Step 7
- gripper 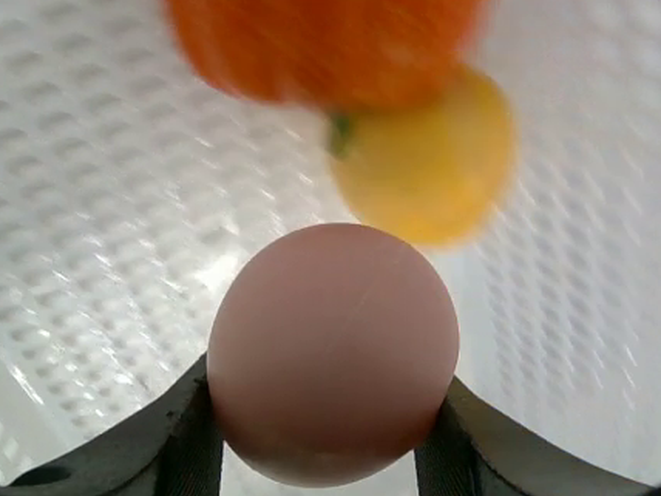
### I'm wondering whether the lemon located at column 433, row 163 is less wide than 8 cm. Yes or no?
Yes

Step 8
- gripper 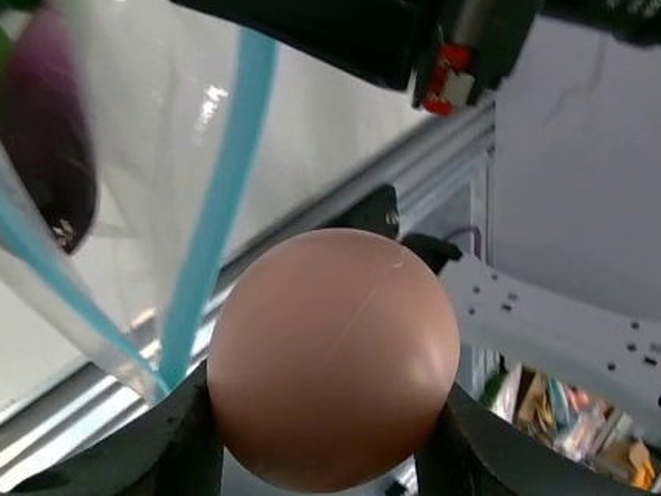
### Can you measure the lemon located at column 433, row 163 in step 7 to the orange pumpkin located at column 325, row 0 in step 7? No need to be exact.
Approximately 6 cm

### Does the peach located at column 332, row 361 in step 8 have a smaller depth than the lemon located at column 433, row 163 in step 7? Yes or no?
Yes

